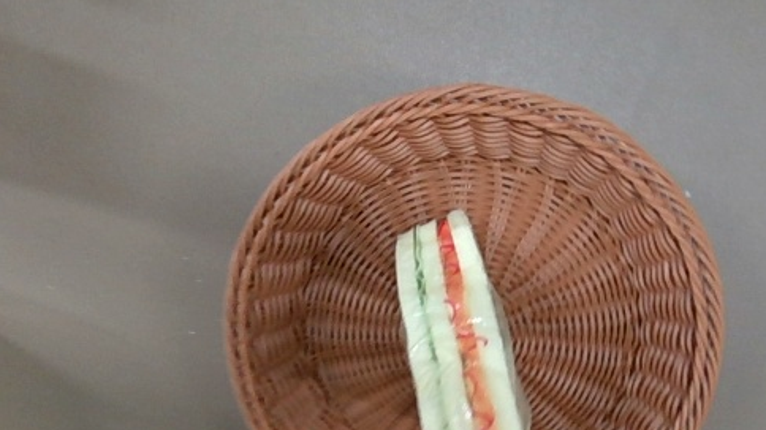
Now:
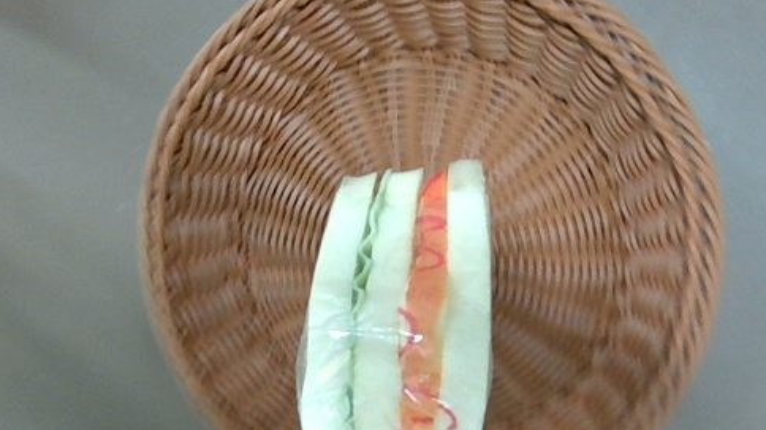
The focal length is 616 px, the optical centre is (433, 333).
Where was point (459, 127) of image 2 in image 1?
[481, 220]
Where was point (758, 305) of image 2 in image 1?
[753, 314]
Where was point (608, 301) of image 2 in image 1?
[630, 335]
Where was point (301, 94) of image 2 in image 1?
[339, 214]
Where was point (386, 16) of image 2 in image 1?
[406, 145]
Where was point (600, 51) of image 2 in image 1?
[594, 151]
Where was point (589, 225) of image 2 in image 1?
[603, 278]
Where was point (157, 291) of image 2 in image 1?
[251, 404]
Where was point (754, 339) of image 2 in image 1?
[754, 341]
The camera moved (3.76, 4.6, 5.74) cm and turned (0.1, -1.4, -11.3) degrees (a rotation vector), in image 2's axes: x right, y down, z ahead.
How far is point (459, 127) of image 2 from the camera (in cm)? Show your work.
Match in image 1: (481, 220)
Lens distortion: small
Corrected for the turn = (481, 220) rotated by (-0.1, 1.4, 11.3) degrees = (517, 234)
Parallax in y = 234 - 127 = 107 px
Pixels from centre = 234 - 333 = -99 px
Depth = (focal length * move down - pixels from centre * move ahead) / parallax = (616 * 4.6 - (-99) * 5.74) / 107 = (2833.6 - (-568.26)) / 107 = 3401.86 / 107 = 31.8 cm
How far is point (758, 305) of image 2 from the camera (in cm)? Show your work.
Match in image 1: (753, 314)
Lens distortion: small
Corrected for the turn = (753, 314) rotated by (-0.1, 1.4, 11.3) degrees = (770, 380)
Parallax in y = 380 - 305 = 75 px
Pixels from centre = 380 - 333 = 47 px
Depth = (focal length * move down - pixels from centre * move ahead) / parallax = (616 * 4.6 - 47 * 5.74) / 75 = (2833.6 - 269.78) / 75 = 2563.82 / 75 = 34.2 cm
